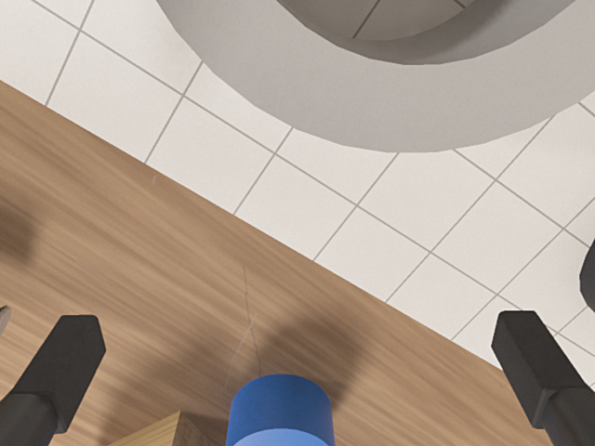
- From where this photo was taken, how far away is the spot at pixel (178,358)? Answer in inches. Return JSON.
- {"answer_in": 7.2}
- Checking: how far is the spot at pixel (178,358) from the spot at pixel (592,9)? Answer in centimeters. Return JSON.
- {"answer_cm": 16.4}
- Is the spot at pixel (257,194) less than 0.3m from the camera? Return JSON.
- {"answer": true}
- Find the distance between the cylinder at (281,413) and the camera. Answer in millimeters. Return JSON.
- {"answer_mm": 170}
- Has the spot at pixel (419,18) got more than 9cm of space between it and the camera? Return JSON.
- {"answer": true}
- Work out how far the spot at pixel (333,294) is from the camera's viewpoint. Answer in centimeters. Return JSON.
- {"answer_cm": 17.2}
